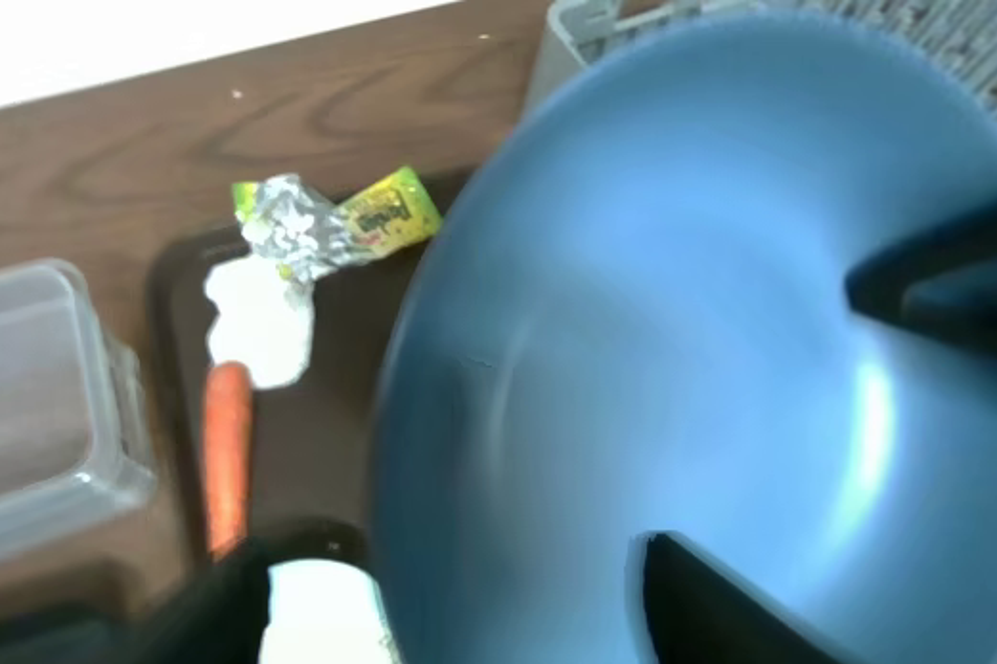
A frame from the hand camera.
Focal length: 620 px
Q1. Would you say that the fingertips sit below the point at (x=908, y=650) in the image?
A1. no

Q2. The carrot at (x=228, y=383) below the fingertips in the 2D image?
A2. no

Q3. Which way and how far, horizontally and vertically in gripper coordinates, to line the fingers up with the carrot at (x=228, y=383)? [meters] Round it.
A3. left by 0.14 meters, down by 0.12 meters

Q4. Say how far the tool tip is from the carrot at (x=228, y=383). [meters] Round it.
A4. approximately 0.33 meters

